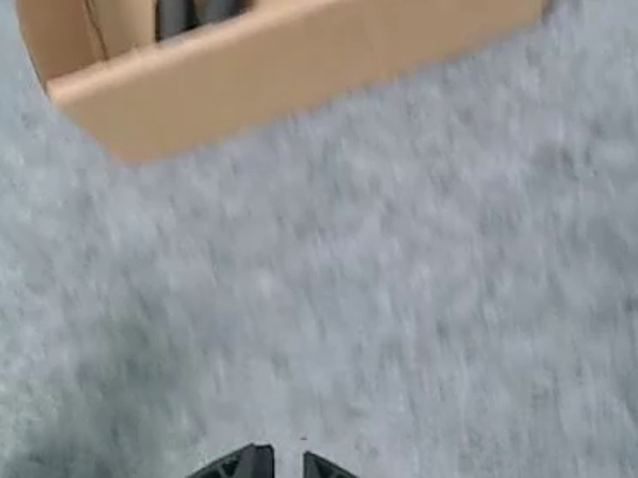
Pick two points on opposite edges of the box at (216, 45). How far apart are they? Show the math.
True size ~ 17.7 cm
Opposite edges: (26, 45), (481, 45)
Apparent size = 481 - 26 = 455 px
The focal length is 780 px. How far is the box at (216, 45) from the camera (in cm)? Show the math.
Depth = focal length * true size / apparent size = 780 * 17.7 / 455 = 30.3 cm
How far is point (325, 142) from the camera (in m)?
0.330
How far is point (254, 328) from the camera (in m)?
0.322
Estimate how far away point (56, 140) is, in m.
0.355
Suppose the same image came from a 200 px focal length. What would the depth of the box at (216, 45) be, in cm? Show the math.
Depth = focal length * true size / apparent size = 200 * 17.7 / 455 = 7.8 cm
